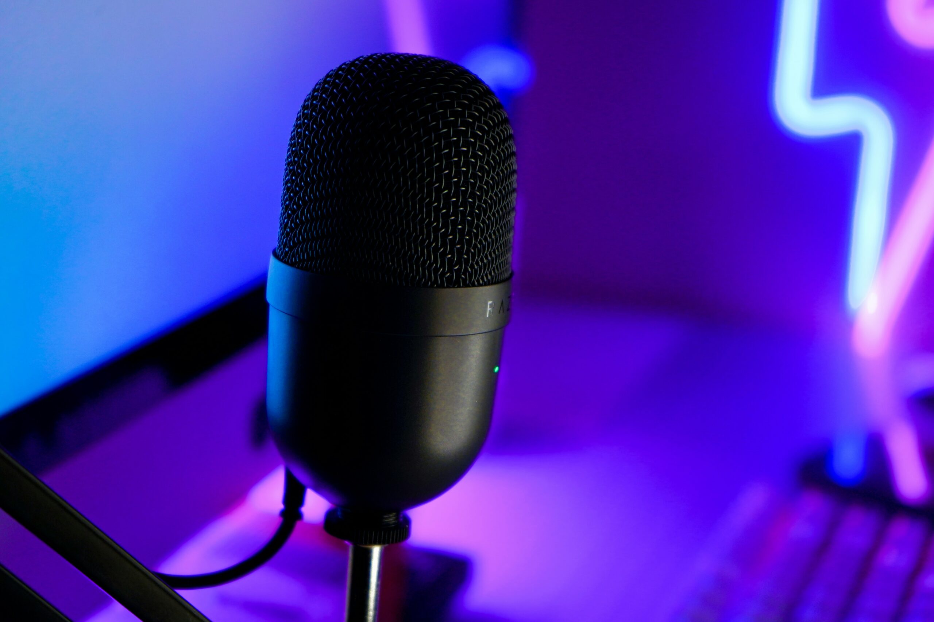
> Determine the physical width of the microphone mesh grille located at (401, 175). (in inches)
2 in
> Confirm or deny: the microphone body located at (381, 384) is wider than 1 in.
Yes
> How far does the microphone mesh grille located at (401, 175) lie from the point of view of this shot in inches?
11 in
